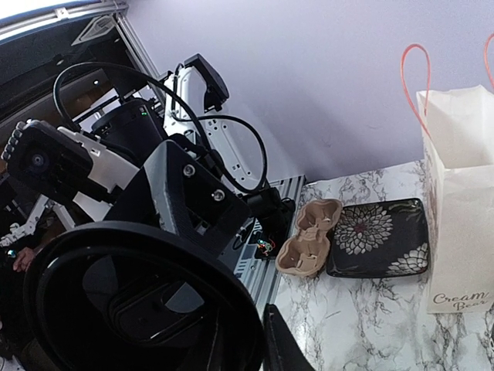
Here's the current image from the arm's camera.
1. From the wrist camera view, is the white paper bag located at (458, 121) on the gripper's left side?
no
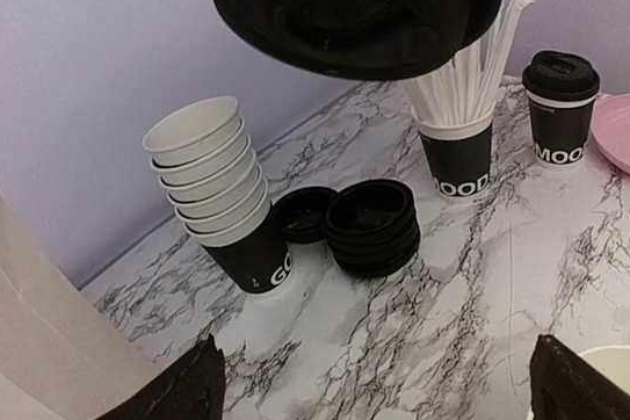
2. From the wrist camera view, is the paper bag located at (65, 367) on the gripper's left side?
yes
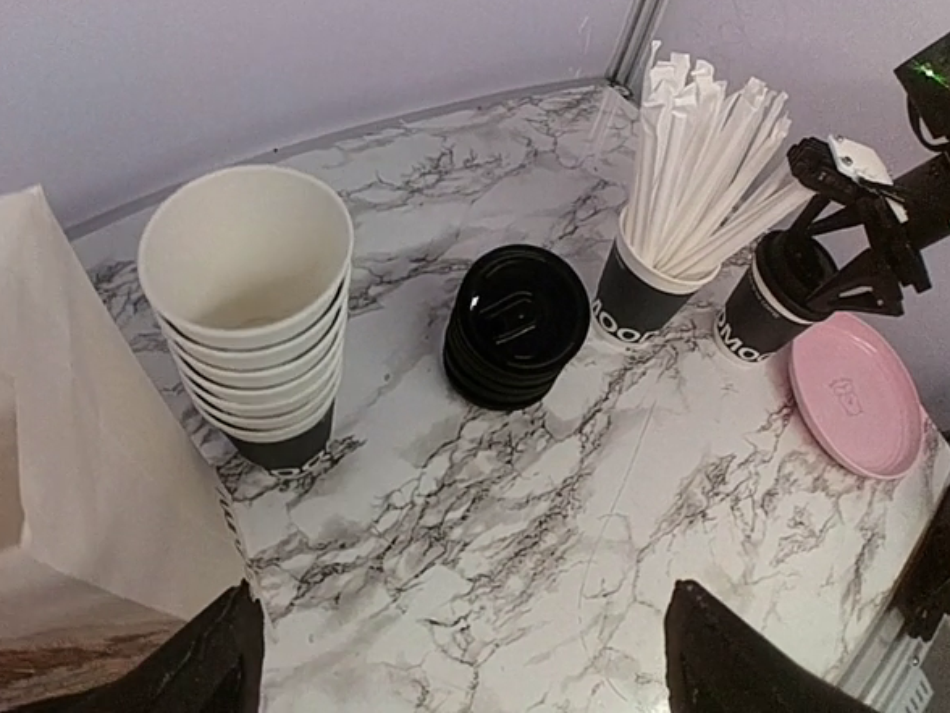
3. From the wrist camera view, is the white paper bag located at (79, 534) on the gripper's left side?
yes
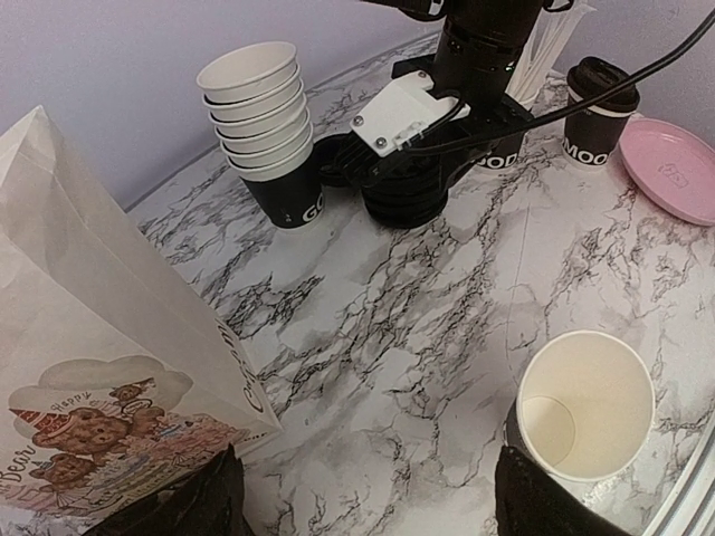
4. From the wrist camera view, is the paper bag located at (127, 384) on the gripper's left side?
yes
